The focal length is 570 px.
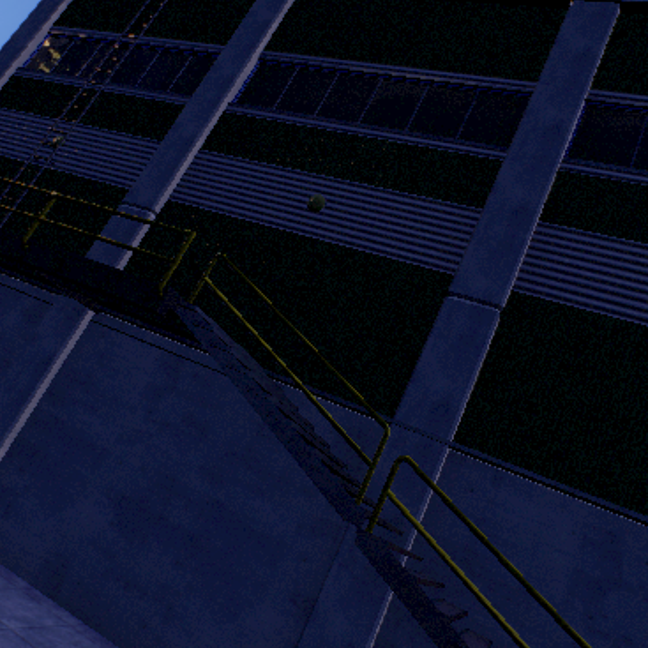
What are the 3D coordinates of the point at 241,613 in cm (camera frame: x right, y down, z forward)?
(-127, 449, 880)

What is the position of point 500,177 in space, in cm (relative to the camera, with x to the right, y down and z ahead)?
(336, -278, 1058)

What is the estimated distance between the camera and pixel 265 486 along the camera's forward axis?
956cm

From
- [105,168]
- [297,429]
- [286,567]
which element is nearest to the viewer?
[297,429]

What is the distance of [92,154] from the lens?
14668mm

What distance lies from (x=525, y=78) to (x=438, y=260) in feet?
15.2

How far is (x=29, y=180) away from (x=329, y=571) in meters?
12.5

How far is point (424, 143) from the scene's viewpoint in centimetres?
1173

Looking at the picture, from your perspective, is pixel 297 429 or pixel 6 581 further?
pixel 6 581

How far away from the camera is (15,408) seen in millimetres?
11557

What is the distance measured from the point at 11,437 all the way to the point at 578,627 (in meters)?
10.5

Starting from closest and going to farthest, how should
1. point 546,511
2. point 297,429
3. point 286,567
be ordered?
point 297,429 < point 546,511 < point 286,567

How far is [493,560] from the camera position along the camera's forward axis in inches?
318

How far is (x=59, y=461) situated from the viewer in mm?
10967

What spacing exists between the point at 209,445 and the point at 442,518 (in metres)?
4.27

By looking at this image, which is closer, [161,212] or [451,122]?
[451,122]

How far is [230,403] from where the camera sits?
1043 centimetres

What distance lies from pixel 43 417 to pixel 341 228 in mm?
7072

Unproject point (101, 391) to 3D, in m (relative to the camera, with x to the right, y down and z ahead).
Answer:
(-4.39, 1.33, 11.39)

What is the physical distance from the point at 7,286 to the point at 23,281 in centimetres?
41

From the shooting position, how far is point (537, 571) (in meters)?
7.85

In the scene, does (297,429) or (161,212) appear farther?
(161,212)

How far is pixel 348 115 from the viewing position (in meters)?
12.9
